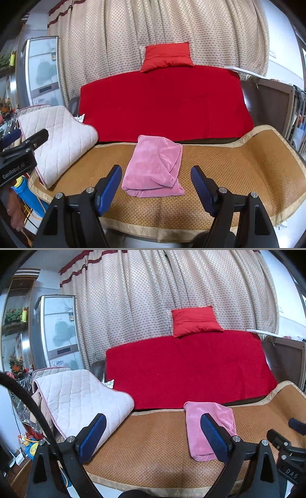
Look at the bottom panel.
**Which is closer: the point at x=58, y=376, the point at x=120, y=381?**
The point at x=58, y=376

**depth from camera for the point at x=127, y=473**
Roughly 36.1 cm

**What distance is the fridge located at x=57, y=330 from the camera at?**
Roughly 87.0 cm

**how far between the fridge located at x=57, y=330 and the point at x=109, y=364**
Roughly 74.8 cm

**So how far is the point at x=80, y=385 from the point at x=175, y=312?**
Roughly 107.7 cm

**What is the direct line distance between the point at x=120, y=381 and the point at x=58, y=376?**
Roughly 51.0 cm

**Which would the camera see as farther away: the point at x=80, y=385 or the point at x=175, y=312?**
The point at x=175, y=312

